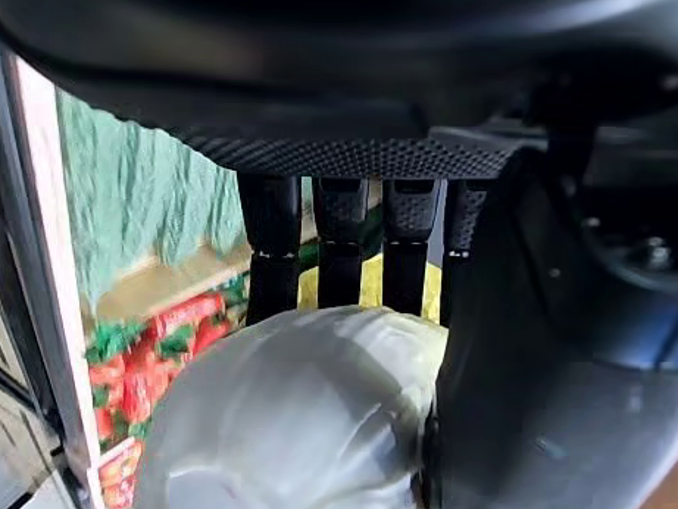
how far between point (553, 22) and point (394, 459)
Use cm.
7.2cm
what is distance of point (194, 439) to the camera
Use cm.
9.0cm
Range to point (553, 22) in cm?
4.6cm
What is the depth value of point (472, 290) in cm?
5.9cm
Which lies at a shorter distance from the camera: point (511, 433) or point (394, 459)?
point (511, 433)
